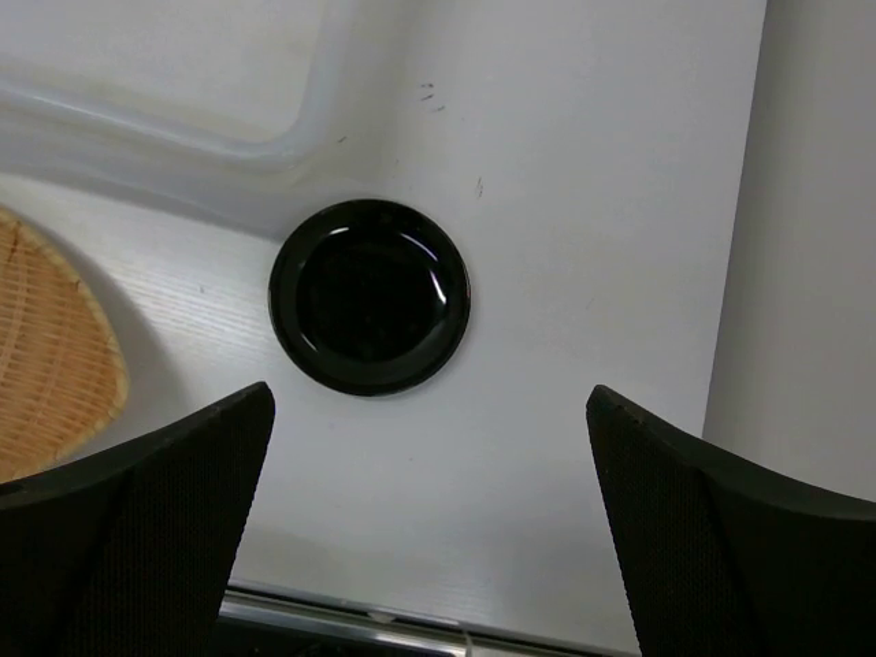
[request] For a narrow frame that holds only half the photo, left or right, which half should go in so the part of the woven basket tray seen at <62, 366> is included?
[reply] left
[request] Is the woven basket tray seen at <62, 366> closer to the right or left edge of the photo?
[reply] left
